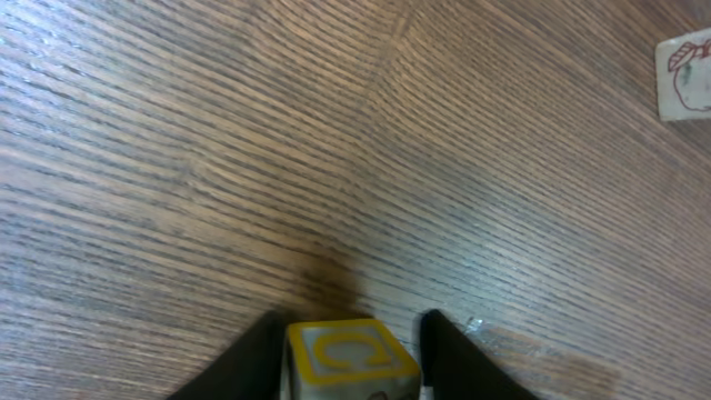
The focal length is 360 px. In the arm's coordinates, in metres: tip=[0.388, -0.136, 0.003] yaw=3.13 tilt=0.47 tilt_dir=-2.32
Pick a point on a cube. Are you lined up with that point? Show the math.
Cube: at (347, 362)
Where the gripper would land: (353, 328)
Offset right in the image ≈ -0.005 m
Offset up in the image ≈ -0.003 m
Image right, in the arm's axes = (cos(yaw), sin(yaw)) = (cos(3.13), sin(3.13)) = (-1.000, 0.012)
Image up, in the arm's axes = (-sin(yaw), cos(yaw)) = (-0.012, -1.000)
Move = offset right × image right + offset up × image up = -0.005 × (-1.000, 0.012) + (-0.003) × (-0.012, -1.000) = (0.005, 0.003) m
New position = tip + move = (0.388, -0.136) + (0.005, 0.003) = (0.393, -0.133) m
Distance to move = √(0.005² + 0.003²) = 0.006 m
Lined up (within 0.02 m)? 0.006 < 0.02, so yes
